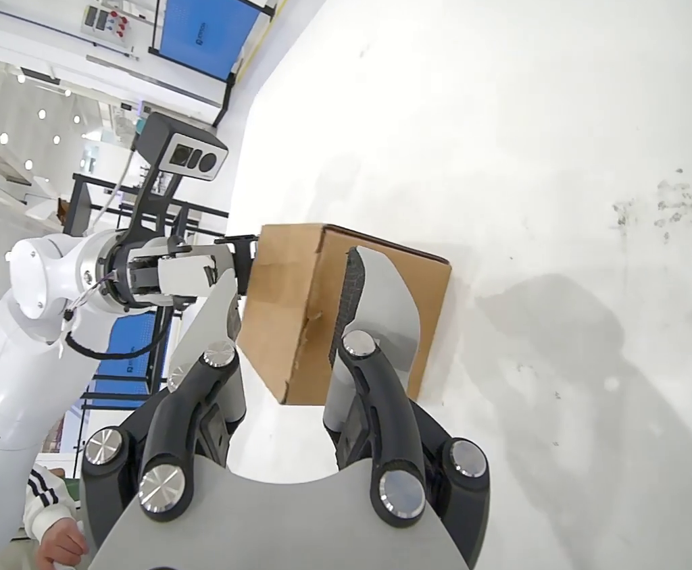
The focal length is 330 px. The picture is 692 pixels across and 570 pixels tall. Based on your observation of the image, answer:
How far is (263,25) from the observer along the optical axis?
2963mm

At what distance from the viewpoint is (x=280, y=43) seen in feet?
8.170

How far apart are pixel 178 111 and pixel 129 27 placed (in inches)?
37.87

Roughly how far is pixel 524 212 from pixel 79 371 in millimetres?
385

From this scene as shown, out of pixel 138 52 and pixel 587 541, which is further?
pixel 138 52

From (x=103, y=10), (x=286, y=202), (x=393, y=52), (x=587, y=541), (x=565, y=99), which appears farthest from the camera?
(x=103, y=10)

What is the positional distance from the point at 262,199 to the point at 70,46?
161.64 inches

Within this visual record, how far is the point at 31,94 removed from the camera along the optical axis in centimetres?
339.2

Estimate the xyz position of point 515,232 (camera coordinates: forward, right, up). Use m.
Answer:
(0.156, 0.075, 0.022)

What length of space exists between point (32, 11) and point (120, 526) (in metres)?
4.568

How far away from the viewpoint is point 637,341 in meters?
0.115

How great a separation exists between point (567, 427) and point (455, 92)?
0.179 metres

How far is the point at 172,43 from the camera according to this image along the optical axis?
9.855 ft

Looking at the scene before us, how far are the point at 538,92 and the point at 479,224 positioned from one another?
0.065 meters

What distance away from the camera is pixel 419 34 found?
0.230m

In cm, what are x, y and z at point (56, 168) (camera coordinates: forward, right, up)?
(385.4, -403.3, 159.8)

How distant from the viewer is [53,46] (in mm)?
2558

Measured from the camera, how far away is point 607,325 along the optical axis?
123 mm

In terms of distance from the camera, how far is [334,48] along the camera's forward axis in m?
0.341

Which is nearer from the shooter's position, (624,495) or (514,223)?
(624,495)

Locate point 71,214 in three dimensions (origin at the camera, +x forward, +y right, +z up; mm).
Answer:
(951, -923, 229)

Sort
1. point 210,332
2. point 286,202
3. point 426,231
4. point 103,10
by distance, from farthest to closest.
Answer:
point 103,10 > point 286,202 > point 426,231 > point 210,332
